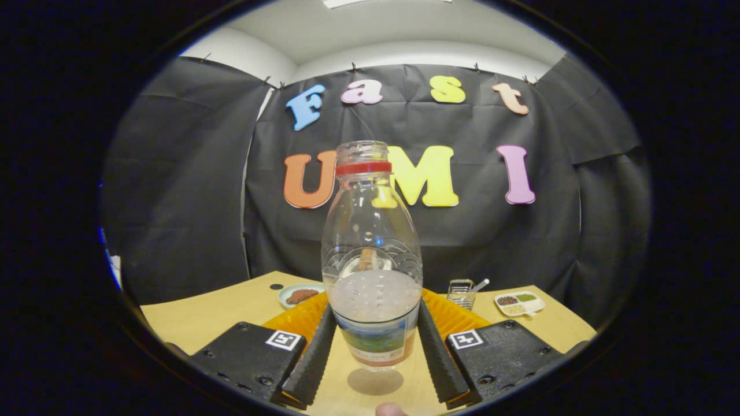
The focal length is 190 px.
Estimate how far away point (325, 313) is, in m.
0.102
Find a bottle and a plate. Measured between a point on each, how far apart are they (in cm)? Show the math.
Bottle: at (371, 250), depth ≈ 9.1 cm
Plate: at (317, 286), depth ≈ 64.3 cm
Gap across the image ≈ 36.1 cm
Depth gap = 64.3 − 9.1 = 55.2 cm
Total distance = √(gap across the image² + depth gap²) = √(36.1² + 55.2²) = 66.0 cm
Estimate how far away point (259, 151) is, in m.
0.955
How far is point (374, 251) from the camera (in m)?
0.091
